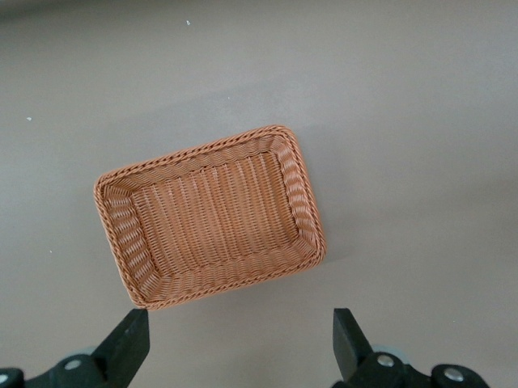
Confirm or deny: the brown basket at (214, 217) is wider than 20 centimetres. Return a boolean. true
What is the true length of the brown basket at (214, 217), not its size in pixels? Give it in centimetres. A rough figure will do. 34
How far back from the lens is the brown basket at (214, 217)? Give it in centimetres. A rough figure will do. 57
